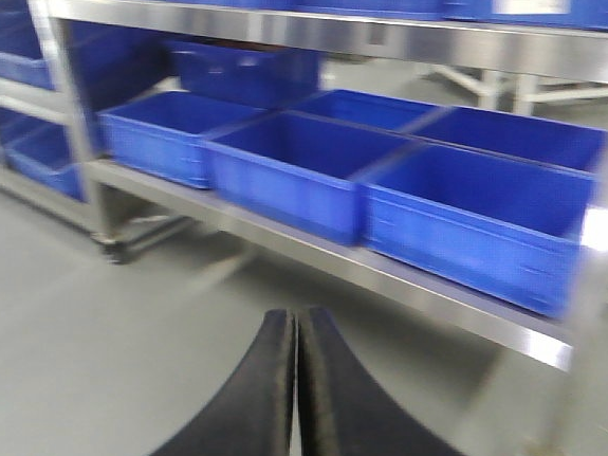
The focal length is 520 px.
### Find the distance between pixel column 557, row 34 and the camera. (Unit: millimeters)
I'd estimate 702 mm.

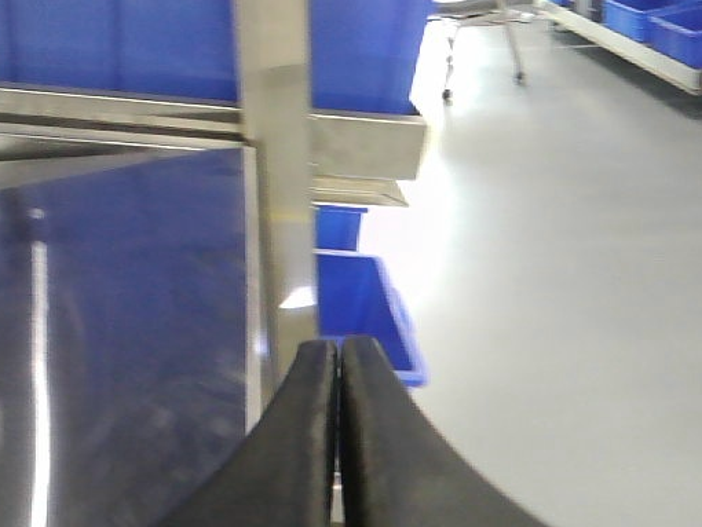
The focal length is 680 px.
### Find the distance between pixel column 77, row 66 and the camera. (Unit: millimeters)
I'd estimate 680 mm.

